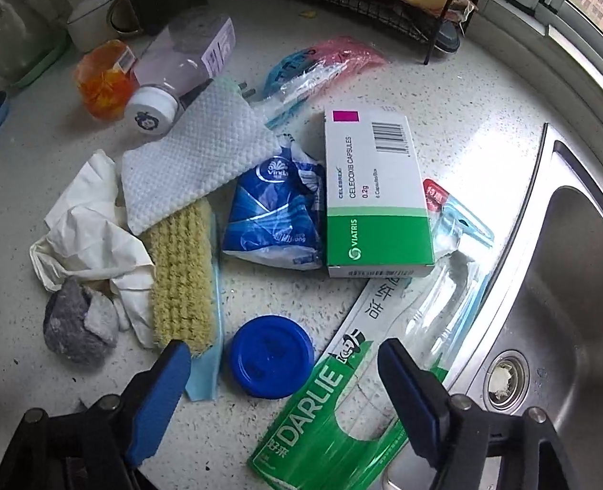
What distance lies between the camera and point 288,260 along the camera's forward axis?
11.1 cm

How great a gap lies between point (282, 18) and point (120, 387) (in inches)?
10.83

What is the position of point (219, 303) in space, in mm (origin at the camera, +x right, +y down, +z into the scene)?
(-35, 25, 118)

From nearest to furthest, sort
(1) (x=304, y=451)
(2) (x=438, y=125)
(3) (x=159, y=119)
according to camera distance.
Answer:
(1) (x=304, y=451) < (3) (x=159, y=119) < (2) (x=438, y=125)

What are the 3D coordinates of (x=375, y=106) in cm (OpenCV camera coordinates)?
(4.4, -8.3, 15.4)

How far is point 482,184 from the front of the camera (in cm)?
14.2

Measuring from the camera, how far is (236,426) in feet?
0.339

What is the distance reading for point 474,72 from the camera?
17.6cm

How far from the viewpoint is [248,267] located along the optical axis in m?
0.124

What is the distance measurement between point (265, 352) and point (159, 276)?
0.049 meters

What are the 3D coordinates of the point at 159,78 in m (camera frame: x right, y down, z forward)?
(-0.077, -0.095, 0.128)

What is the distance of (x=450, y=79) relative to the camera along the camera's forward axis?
0.169 m

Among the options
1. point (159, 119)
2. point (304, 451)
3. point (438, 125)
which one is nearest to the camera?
point (304, 451)

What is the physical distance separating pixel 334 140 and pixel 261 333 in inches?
3.46

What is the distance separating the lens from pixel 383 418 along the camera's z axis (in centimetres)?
10.6

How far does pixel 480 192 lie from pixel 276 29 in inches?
7.27

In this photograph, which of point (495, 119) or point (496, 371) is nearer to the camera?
point (496, 371)

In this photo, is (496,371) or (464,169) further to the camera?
(464,169)

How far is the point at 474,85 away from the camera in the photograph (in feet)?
0.558

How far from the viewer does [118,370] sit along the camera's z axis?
108mm

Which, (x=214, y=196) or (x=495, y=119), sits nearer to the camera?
(x=214, y=196)

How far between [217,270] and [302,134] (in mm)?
83

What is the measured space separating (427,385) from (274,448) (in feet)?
0.231
